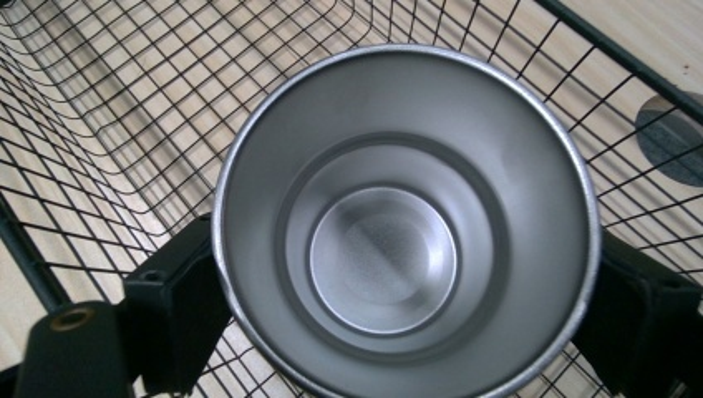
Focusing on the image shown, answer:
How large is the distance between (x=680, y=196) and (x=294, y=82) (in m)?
0.186

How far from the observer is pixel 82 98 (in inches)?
7.27

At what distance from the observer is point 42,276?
0.244 ft

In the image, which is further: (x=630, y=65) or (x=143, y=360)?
(x=630, y=65)

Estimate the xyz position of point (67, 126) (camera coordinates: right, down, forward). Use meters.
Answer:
(-0.144, -0.036, 0.181)

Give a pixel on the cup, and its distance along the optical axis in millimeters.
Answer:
[398,224], 112 millimeters

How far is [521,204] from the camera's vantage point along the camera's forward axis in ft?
0.260

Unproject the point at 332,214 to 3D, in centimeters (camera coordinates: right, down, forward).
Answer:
(-0.6, 0.5, 10.8)

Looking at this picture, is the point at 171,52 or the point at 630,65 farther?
the point at 171,52

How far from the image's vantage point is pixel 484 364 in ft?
0.211

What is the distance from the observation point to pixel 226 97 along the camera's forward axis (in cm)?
18.2

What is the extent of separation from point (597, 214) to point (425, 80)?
0.137ft

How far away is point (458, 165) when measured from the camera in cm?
9.2

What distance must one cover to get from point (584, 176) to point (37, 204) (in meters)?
0.217

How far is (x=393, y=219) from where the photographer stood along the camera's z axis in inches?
4.40

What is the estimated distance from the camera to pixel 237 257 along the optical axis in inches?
2.63

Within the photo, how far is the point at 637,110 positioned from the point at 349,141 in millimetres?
165

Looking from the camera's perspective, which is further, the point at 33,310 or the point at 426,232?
the point at 33,310
